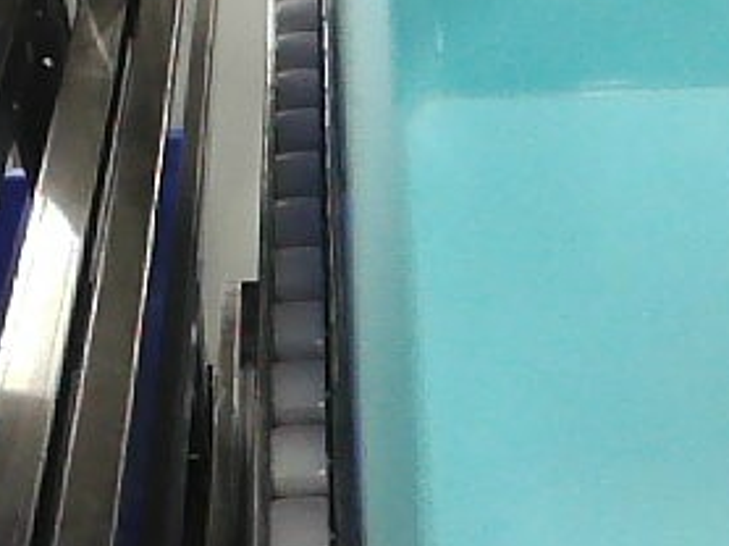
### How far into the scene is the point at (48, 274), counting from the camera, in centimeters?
55.8

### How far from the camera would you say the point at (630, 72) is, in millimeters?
234

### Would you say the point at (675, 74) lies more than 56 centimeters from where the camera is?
No

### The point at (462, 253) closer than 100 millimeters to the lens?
No

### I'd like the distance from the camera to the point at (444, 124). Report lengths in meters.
0.247

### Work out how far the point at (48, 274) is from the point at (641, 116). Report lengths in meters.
0.376

